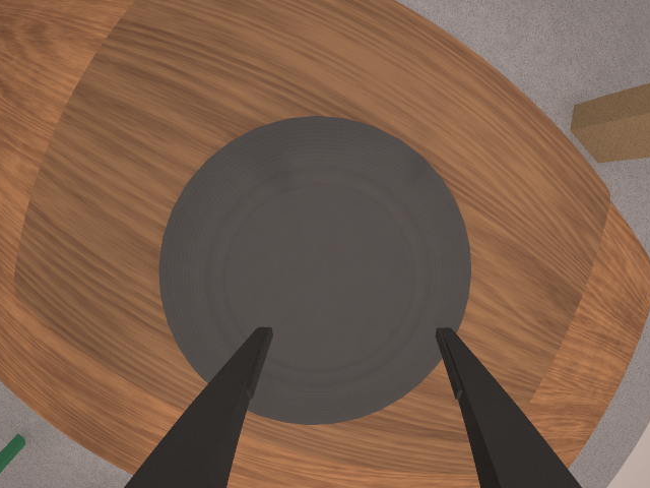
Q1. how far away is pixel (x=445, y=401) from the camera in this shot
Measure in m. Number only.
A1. 0.260

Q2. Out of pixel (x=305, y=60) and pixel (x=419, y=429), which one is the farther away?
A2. pixel (x=419, y=429)

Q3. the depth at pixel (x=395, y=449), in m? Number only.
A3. 0.259

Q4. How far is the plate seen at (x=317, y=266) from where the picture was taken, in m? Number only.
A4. 0.228

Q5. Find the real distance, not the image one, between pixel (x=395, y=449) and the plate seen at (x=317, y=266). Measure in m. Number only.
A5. 0.219

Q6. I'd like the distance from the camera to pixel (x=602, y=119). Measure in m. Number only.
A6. 0.742

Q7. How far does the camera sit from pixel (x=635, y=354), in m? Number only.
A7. 1.193

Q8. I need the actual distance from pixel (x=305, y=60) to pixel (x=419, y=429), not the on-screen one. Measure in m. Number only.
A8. 0.368

